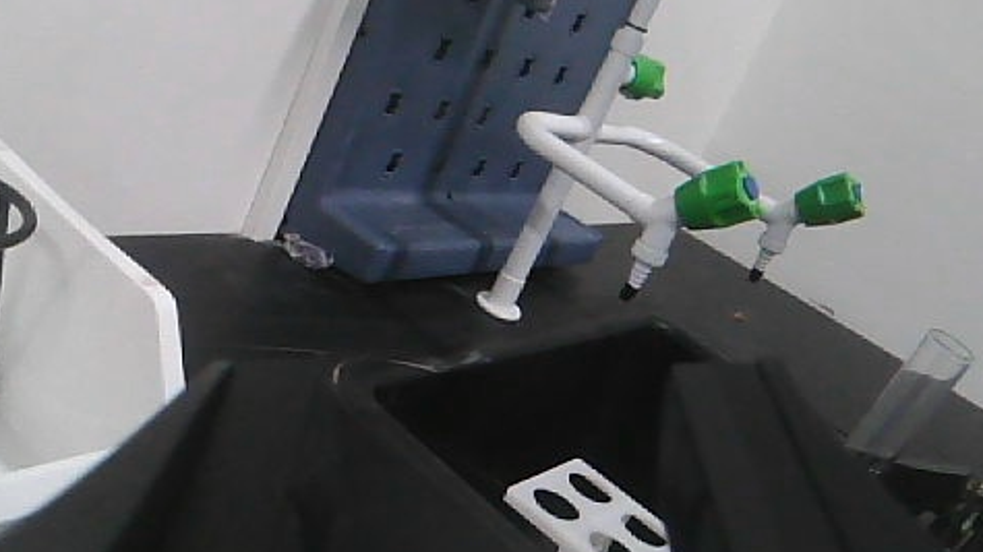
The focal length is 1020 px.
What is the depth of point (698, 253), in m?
1.45
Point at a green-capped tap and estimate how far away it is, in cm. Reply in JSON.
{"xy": [719, 199], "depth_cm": 67.3}
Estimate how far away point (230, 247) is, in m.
0.81
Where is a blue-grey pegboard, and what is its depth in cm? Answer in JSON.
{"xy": [421, 182], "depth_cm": 95.5}
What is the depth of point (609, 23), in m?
1.07
